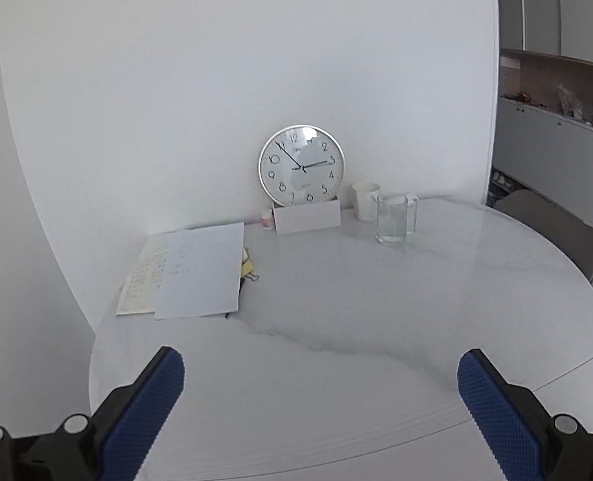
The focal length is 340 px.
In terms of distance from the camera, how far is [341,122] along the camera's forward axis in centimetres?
99.2

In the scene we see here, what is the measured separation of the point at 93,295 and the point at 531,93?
10.685 ft

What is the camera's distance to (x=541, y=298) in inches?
25.04

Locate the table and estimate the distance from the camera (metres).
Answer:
[354,300], 0.721 metres

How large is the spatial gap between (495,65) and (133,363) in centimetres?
141.1

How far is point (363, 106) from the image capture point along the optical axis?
97.8 cm

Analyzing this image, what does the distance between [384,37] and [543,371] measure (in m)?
0.972

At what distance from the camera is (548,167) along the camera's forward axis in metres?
1.983

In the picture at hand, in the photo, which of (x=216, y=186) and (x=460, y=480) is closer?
(x=460, y=480)

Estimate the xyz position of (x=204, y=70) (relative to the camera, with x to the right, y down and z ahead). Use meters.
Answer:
(-0.267, -0.483, 0.858)

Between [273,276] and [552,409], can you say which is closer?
[552,409]

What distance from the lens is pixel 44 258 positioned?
3.120ft

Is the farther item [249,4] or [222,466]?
[249,4]

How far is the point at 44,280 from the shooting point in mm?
937

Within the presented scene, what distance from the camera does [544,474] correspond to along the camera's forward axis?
0.162 feet

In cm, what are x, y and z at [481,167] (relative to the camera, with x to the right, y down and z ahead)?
(69.7, -28.8, 114.2)

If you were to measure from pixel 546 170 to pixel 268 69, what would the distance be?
2234mm

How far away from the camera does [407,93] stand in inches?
38.32
